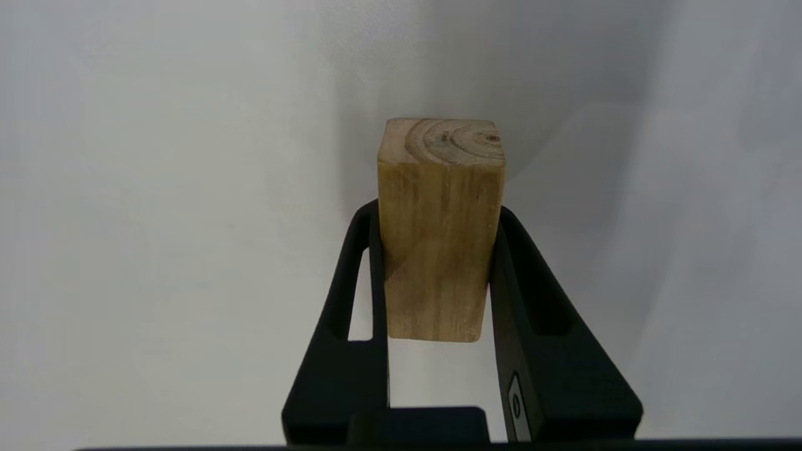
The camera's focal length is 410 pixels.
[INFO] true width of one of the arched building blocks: 29 mm
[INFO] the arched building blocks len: 65 mm
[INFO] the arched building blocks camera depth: 103 mm
